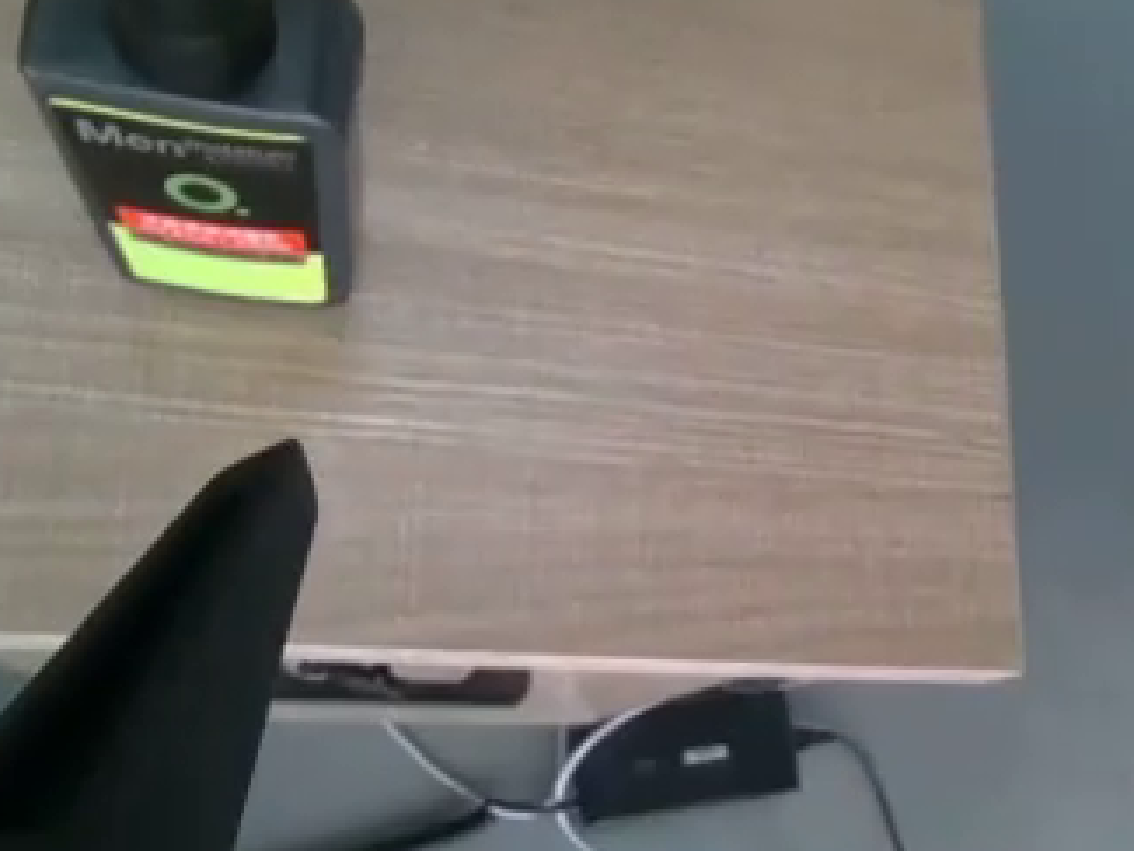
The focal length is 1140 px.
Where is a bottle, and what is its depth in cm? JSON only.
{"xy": [190, 43], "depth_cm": 23.2}
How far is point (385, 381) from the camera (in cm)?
34.6
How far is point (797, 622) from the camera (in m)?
0.367
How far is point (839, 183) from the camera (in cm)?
40.3
